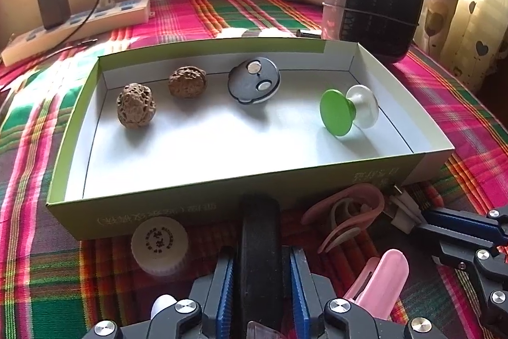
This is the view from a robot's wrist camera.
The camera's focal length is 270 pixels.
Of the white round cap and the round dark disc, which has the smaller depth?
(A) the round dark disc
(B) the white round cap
B
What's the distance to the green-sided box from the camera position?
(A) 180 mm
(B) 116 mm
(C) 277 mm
B
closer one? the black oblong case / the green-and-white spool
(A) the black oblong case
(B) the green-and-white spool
A
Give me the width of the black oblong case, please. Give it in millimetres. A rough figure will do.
18 mm
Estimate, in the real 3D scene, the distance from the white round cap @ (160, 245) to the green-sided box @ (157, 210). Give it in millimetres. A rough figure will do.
17 mm
